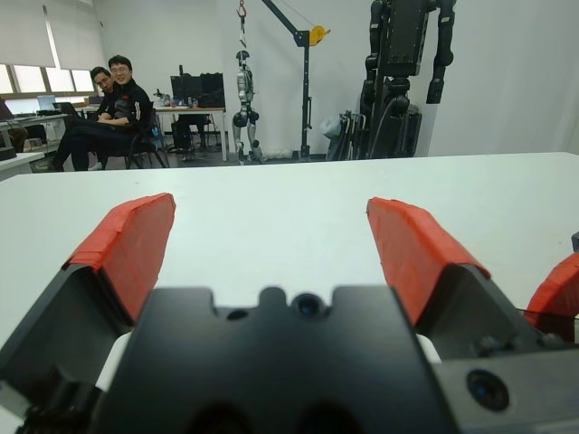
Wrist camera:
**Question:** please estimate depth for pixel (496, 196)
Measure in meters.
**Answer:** It's 0.458 m away.

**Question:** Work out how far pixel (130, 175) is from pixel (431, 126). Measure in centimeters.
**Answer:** They're about 292.1 cm apart.

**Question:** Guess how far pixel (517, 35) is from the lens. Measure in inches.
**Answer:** 88.2 in or so.

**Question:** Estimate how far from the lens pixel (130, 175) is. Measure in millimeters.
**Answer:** I'd say 639 mm.

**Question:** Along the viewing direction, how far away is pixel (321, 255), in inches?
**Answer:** It's 11.6 in away.

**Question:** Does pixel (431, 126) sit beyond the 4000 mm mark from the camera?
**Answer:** Nope

